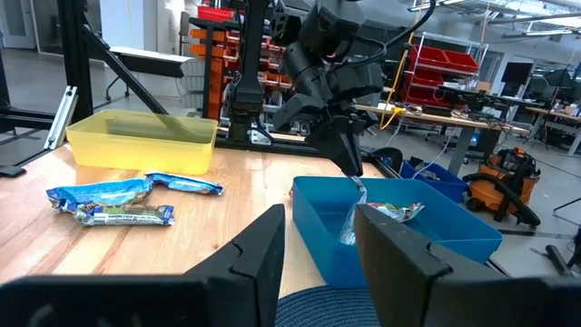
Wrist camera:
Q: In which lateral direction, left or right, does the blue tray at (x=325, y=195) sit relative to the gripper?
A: Hmm, right.
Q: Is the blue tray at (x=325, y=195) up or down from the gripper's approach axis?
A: Go down.
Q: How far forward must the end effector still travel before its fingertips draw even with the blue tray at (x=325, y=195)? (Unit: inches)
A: 14.1 inches forward.
